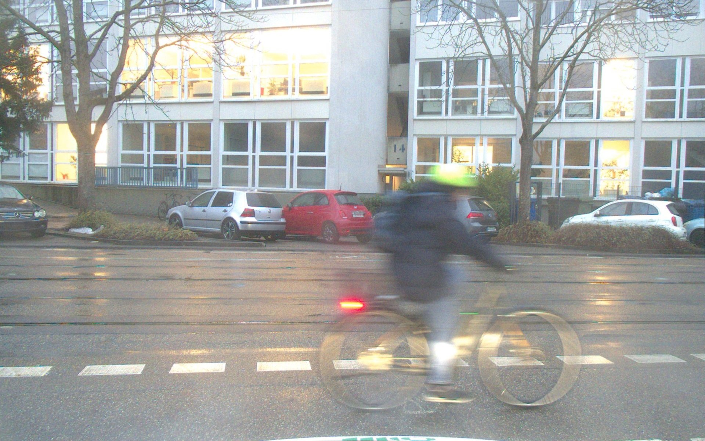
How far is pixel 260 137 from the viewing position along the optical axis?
25.9 m

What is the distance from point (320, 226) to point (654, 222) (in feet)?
34.0

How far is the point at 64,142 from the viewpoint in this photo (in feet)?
98.4

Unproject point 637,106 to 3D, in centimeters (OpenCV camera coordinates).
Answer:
(1364, -513, 2898)

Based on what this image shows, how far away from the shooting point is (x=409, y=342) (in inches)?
157

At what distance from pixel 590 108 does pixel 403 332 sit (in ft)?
109

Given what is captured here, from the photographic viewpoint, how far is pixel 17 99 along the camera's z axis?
72.5 ft

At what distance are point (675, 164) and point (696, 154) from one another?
7.45 feet

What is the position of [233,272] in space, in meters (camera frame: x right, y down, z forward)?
(-2.17, 0.92, 10.29)

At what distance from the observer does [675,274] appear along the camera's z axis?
1153 centimetres

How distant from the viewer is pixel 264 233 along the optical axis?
16.4 m

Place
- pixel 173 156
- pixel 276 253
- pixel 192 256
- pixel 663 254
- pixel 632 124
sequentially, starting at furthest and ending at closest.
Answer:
pixel 173 156
pixel 632 124
pixel 663 254
pixel 276 253
pixel 192 256

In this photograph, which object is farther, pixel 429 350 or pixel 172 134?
pixel 172 134

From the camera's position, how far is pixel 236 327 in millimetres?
6264

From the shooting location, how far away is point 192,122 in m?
26.9

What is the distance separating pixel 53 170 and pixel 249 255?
67.7 ft

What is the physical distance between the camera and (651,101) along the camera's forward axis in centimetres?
2916

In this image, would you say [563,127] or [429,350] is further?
[563,127]

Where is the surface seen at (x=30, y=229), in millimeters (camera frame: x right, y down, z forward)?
(-8367, 308, 15120)

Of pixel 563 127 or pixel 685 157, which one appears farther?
pixel 685 157

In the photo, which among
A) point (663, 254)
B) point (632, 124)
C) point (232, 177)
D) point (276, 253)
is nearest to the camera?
point (276, 253)

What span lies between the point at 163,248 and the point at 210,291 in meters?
6.72

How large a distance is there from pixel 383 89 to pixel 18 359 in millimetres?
27383
